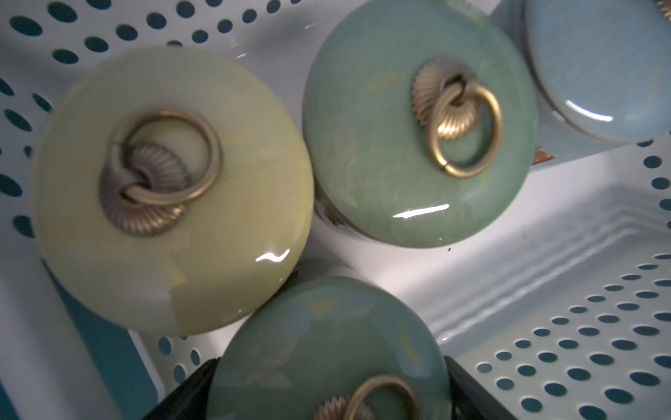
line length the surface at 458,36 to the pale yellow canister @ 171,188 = 9.0 centimetres.
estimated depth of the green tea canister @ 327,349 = 6.6 centimetres.
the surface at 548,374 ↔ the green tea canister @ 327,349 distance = 14.2 centimetres.
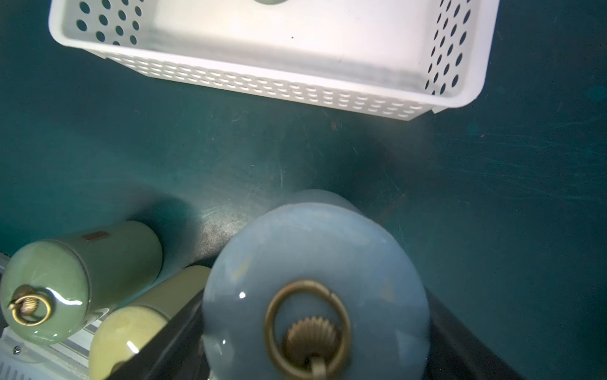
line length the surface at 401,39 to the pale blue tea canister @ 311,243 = 25.0 centimetres.
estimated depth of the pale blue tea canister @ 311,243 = 7.3 centimetres.
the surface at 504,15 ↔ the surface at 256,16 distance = 26.6 centimetres.
